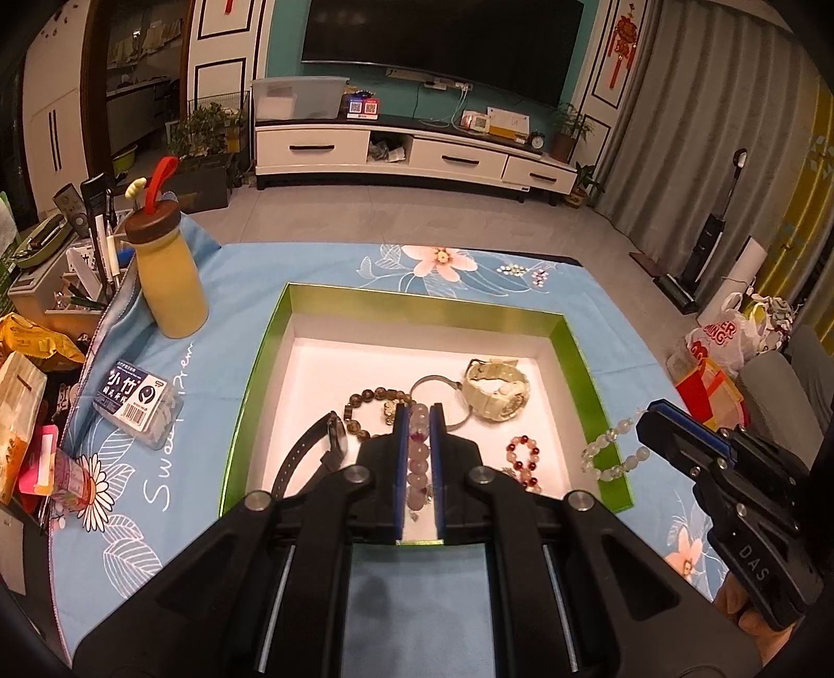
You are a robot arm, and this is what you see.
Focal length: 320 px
Held up as a printed transparency and seen from its printed side, which side of the yellow bottle at pixel column 169, row 276 would the cream watch be on, left or right?
Options: right | left
right
Sorting by position in the frame with the highest in the image listed first, which of the yellow bottle at pixel column 169, row 276 or the cream watch comes first?
Options: the cream watch | the yellow bottle
the yellow bottle
Shifting the cream watch which way, right or left in the camera view, would widen the horizontal gap between it and the yellow bottle at pixel column 169, row 276?
Options: left | right
right
If a printer prints this photo starting from its bottom edge, which of the yellow bottle at pixel column 169, row 276 or the cream watch gets printed first?
Options: the cream watch | the yellow bottle
the cream watch
